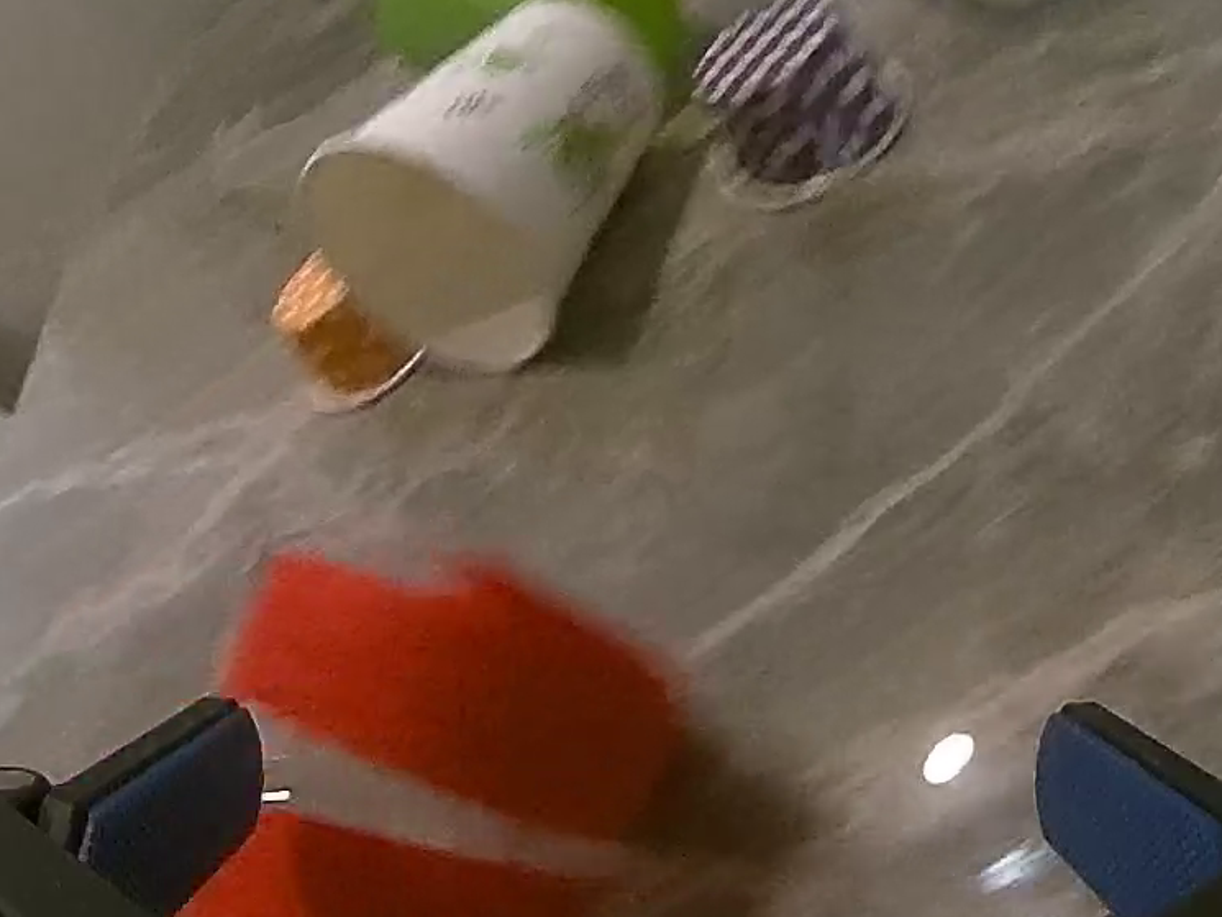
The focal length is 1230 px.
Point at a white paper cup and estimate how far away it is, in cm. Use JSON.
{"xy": [461, 212], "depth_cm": 26.6}
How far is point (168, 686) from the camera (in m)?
0.295
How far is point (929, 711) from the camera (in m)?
0.184
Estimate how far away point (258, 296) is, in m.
0.414
